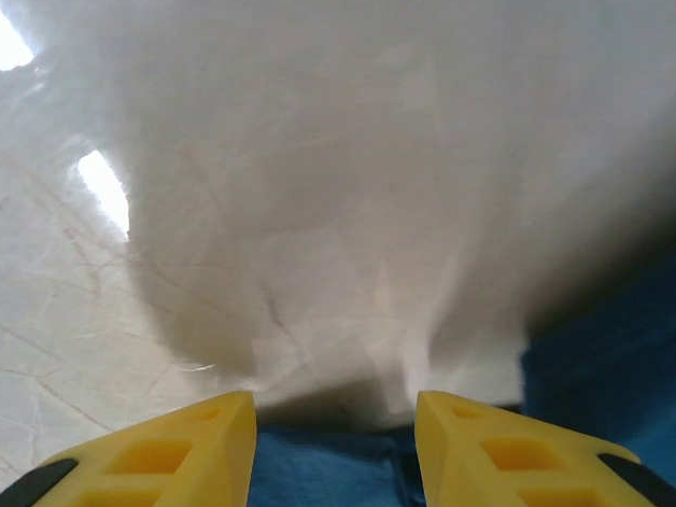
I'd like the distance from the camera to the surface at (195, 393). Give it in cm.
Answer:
approximately 9.7 centimeters
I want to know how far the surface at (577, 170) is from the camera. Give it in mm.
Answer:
approximately 74 millimeters
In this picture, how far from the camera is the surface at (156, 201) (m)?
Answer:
approximately 0.067 meters
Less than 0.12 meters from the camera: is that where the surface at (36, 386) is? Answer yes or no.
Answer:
yes
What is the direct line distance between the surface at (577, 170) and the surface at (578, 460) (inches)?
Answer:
approximately 1.8 inches
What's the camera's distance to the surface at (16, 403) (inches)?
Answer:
approximately 3.6 inches
